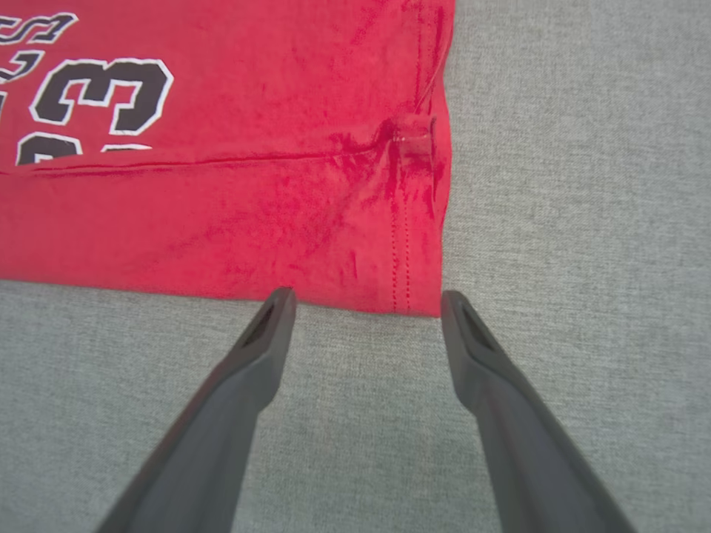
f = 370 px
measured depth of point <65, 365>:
17 cm
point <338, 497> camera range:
14 cm
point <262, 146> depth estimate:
16 cm
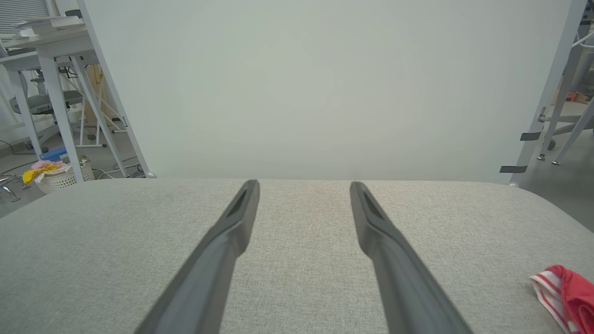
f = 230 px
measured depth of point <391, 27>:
49 cm
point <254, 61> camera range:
59 cm
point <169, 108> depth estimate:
70 cm
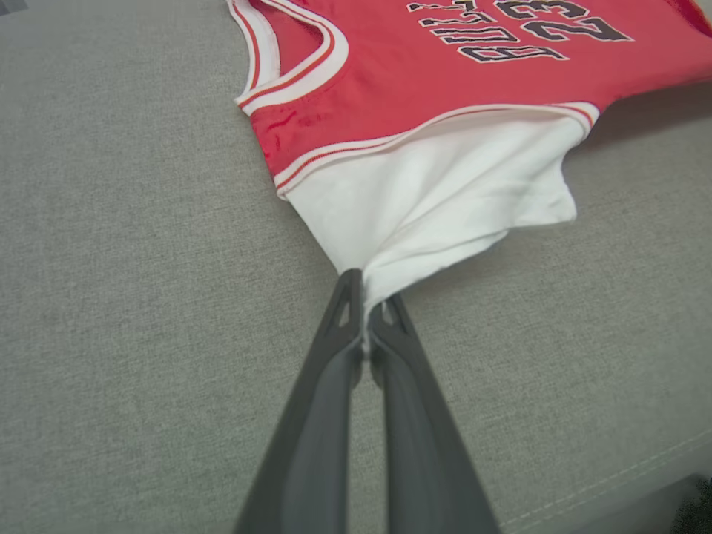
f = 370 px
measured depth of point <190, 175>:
21 cm
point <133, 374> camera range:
17 cm
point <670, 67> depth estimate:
25 cm
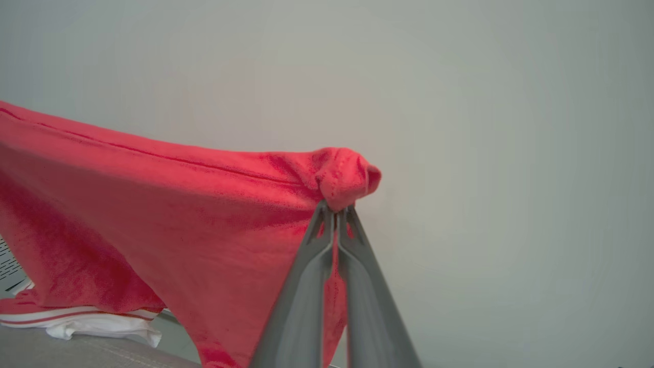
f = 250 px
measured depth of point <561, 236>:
25 cm
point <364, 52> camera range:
21 cm
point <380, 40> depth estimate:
20 cm
